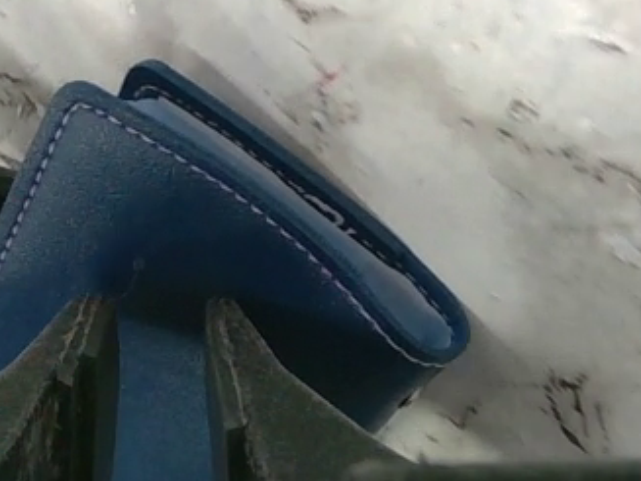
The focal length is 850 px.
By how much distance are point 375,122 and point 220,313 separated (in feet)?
0.129

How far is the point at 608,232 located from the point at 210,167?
0.190 feet

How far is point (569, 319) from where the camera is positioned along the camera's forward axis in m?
0.131

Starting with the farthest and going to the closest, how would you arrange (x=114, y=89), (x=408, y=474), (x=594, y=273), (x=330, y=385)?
(x=114, y=89) → (x=330, y=385) → (x=594, y=273) → (x=408, y=474)

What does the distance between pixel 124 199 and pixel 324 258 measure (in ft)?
0.115

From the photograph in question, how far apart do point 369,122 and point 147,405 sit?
71mm

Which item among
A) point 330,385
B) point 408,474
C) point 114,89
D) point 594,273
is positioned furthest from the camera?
point 114,89

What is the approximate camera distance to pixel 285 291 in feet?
0.456

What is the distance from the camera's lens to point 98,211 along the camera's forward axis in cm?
14.3

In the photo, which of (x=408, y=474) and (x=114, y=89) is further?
(x=114, y=89)

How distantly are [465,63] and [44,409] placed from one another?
0.249ft

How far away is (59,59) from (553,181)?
113 mm

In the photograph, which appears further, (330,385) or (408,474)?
(330,385)

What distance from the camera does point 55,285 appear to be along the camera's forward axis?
15.5 cm

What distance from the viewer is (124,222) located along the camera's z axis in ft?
0.469

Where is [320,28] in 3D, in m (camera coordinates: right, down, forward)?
(0.000, -0.035, 0.139)

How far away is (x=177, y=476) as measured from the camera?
6.83 inches

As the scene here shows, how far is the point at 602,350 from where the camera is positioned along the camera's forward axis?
0.130 meters

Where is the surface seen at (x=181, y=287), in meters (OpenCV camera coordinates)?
(-0.025, 0.008, 0.147)

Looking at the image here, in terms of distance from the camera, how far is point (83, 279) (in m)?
0.152

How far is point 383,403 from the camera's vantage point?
14.5 centimetres

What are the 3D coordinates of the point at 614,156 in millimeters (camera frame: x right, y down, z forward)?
(38, -11, 118)
